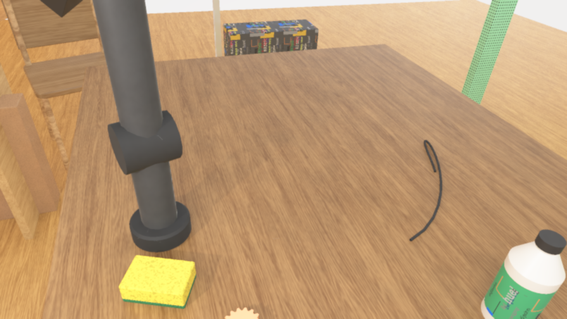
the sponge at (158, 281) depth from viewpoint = 21.7 in
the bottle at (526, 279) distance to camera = 19.2 in
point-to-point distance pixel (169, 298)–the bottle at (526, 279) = 18.3 in
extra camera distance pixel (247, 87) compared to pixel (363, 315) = 23.7 in
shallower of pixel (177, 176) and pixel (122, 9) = pixel (122, 9)
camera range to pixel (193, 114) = 40.0 in
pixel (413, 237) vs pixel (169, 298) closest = pixel (169, 298)
